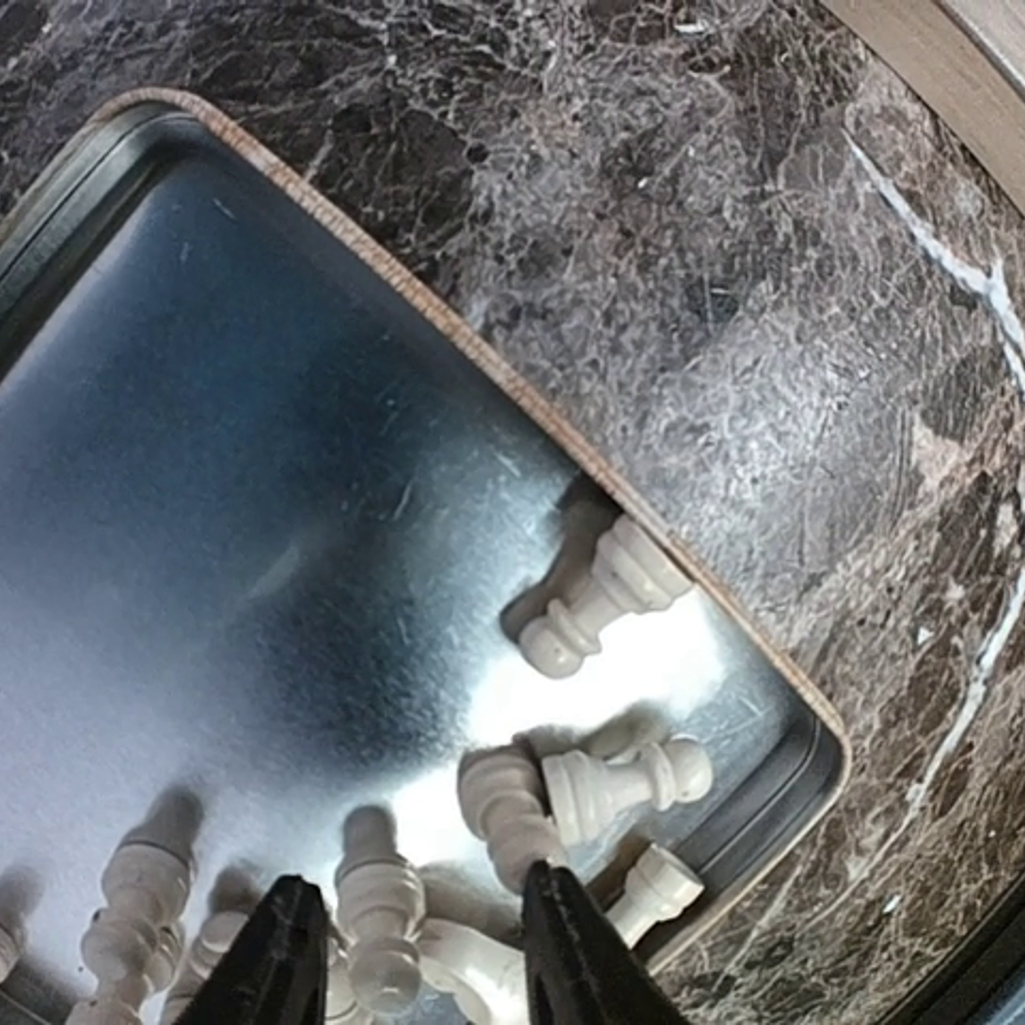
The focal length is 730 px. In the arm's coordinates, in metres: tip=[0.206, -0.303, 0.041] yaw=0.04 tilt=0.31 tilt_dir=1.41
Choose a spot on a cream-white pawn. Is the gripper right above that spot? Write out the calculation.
Cream-white pawn: at (633, 577)
Spot straight below the gripper: (414, 808)
Gap right in the image ≈ 0.031 m
Gap up in the image ≈ 0.043 m
Image right, in the arm's axes = (cos(yaw), sin(yaw)) = (cos(0.04), sin(0.04)) = (0.999, 0.040)
Image up, in the arm's axes = (-sin(yaw), cos(yaw)) = (-0.040, 0.999)
Move = gap right * image right + gap up * image up = 0.031 * (0.999, 0.040) + 0.043 * (-0.040, 0.999) = (0.029, 0.044) m
Goal = tip + move = (0.206, -0.303) + (0.029, 0.044) = (0.235, -0.259) m
Distance to move = sqrt(0.029^2 + 0.044^2) = 0.053 m
Lined up (within 0.02 m)? 0.053 >= 0.02, so no
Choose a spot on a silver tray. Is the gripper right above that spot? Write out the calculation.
Silver tray: at (193, 522)
Spot straight below the gripper: (414, 808)
Gap right in the image ≈ -0.034 m
Gap up in the image ≈ 0.050 m
Image right, in the arm's axes = (cos(yaw), sin(yaw)) = (cos(0.04), sin(0.04)) = (0.999, 0.040)
Image up, in the arm's axes = (-sin(yaw), cos(yaw)) = (-0.040, 0.999)
Move = gap right * image right + gap up * image up = -0.034 * (0.999, 0.040) + 0.050 * (-0.040, 0.999) = (-0.036, 0.049) m
Goal = tip + move = (0.206, -0.303) + (-0.036, 0.049) = (0.170, -0.254) m
Distance to move = sqrt((-0.036)^2 + 0.049^2) = 0.061 m
Lined up (within 0.02 m)? 0.061 >= 0.02, so no
